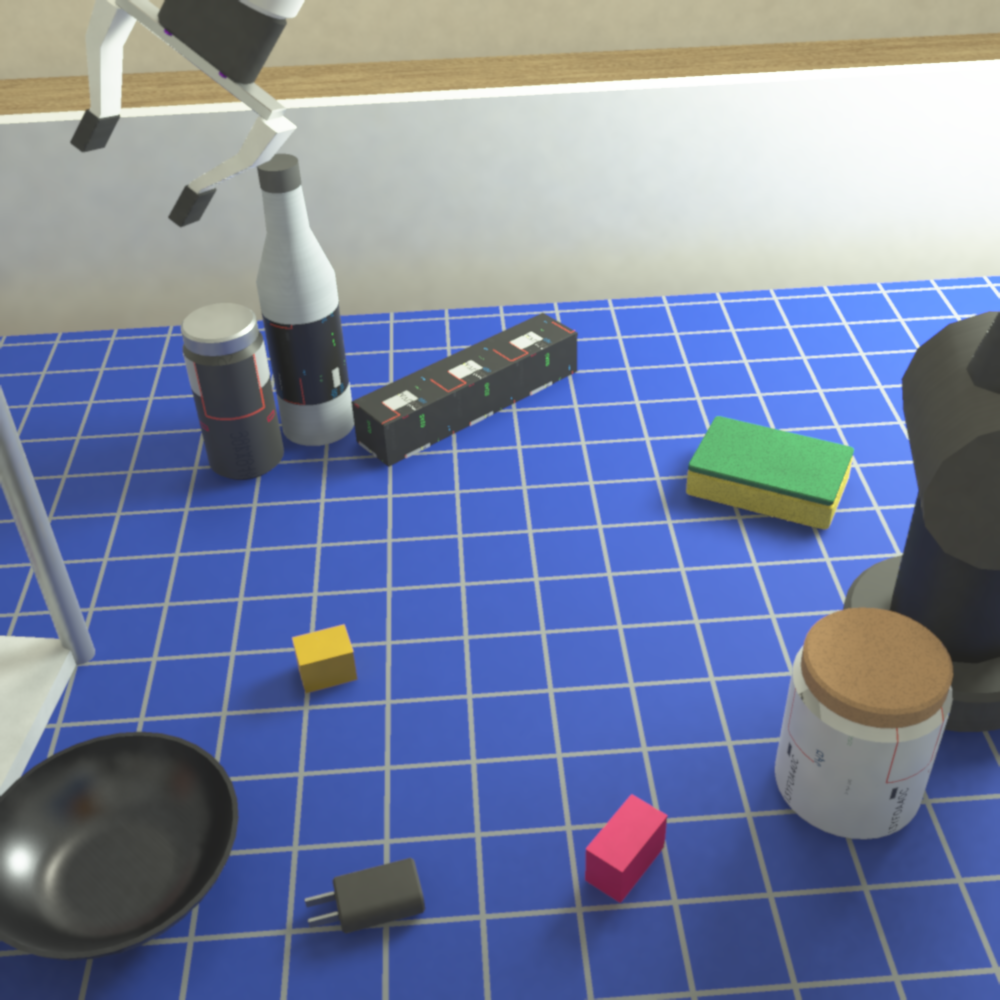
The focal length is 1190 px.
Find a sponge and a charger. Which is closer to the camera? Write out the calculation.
Sponge: at (770, 471), depth ≈ 88.5 cm
Charger: at (372, 896), depth ≈ 63.6 cm
Compare the depths: 63.6 < 88.5
Closer to the camera: charger
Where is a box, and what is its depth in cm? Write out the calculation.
Position in the image: (464, 388)
Endpoints: (356, 441), (575, 331)
Span in pixels = sqrt((575 - 356)^2 + (441 - 331)^2) = 245 px
Real span ≈ 21.1 cm
Distance = focal length * real span / span in pixels = 1190 * 21.1 / 245 = 102.5 cm
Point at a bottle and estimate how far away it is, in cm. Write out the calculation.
Position in the image: (301, 314)
Endpoints: (260, 305), (336, 294)
Span in pixels = sqrt((336 - 260)^2 + (305 - 294)^2) = 77 px
Real span ≈ 5.8 cm
Distance = focal length * real span / span in pixels = 1190 * 5.8 / 77 = 89.6 cm
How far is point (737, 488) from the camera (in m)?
0.887
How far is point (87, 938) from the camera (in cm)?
63.2
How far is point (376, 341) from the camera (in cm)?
109.8
